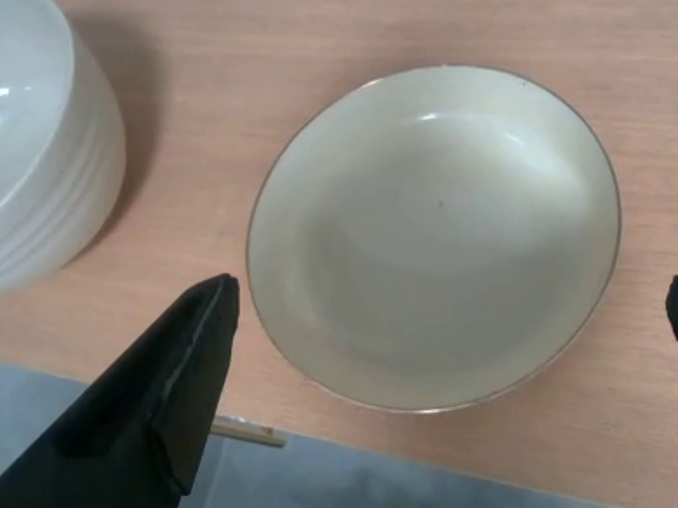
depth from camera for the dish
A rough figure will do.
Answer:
Around 9 inches
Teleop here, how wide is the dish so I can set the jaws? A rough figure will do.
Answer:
Around 6 inches
